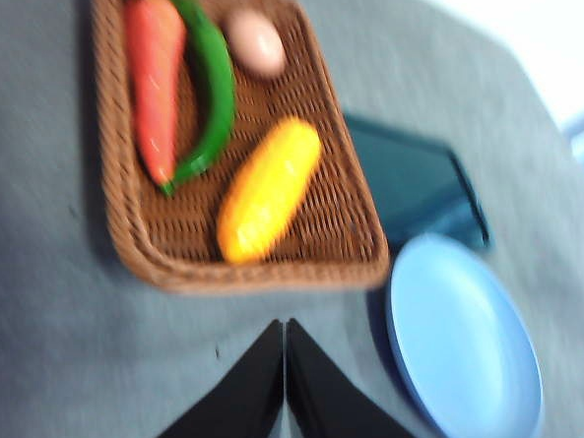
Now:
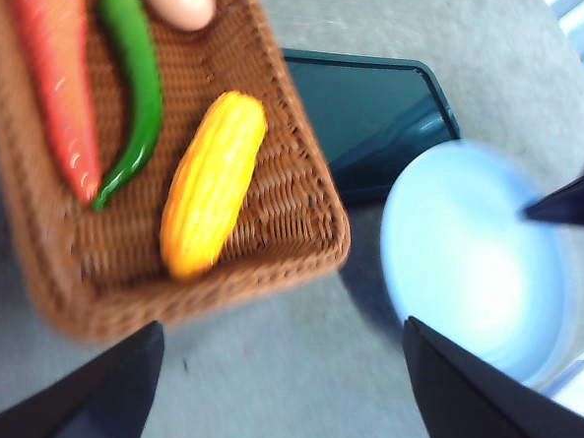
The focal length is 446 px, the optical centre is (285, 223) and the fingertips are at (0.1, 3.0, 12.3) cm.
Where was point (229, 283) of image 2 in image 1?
[280, 268]
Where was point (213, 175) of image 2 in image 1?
[271, 177]
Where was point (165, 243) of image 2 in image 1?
[222, 230]
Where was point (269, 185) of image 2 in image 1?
[314, 204]
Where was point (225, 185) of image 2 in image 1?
[281, 189]
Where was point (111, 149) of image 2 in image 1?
[183, 148]
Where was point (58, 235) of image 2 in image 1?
[138, 200]
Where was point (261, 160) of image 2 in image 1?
[310, 181]
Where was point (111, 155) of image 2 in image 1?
[182, 152]
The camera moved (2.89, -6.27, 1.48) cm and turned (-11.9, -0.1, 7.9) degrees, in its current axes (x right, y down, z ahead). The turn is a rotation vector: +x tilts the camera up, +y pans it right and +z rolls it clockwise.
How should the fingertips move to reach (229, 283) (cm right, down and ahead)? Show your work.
Match in image 1: (280, 268)
Lens distortion: small
Corrected for the turn = (280, 268) rotated by (11.9, 0.1, -7.9) degrees = (281, 176)
Parallax in y = 176 - 283 = -107 px
Pixels from centre = 176 - 223 = -47 px
Depth = (focal length * move down - pixels from centre * move ahead) / parallax = (446 * (-6.27) - (-47) * 1.48) / (-107) = (-2796.42 - (-69.56)) / (-107) = -2726.86 / (-107) = 25.5 cm
Right of the camera = (x - centre x) * depth / focal length = (229 - 285) * 25.5 / 446 = -3.2 cm
Down from the camera = (y - centre y) * depth / focal length = (283 - 223) * 25.5 / 446 = 3.4 cm
From the fingertips = (right, down, depth) - fingertips = (-3.2, 3.4, 25.5) - (0.1, 3.0, 12.3) = (-3.3, 0.4, 13.2) cm
Is that point where the fingertips would close? no
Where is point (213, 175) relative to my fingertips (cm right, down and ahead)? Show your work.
Match in image 1: (271, 177)
Lens distortion: small
Corrected for the turn = (271, 177) rotated by (11.9, 0.1, -7.9) degrees = (258, 83)
Parallax in y = 83 - 175 = -92 px
Pixels from centre = 83 - 223 = -140 px
Depth = (focal length * move down - pixels from centre * move ahead) / parallax = (446 * (-6.27) - (-140) * 1.48) / (-92) = (-2796.42 - (-207.2)) / (-92) = -2589.22 / (-92) = 28.1 cm
Right of the camera = (x - centre x) * depth / focal length = (213 - 285) * 28.1 / 446 = -4.5 cm
Down from the camera = (y - centre y) * depth / focal length = (175 - 223) * 28.1 / 446 = -3.0 cm
From the fingertips = (right, down, depth) - fingertips = (-4.5, -3.0, 28.1) - (0.1, 3.0, 12.3) = (-4.6, -6.0, 15.8) cm
Is that point where the fingertips would close? no
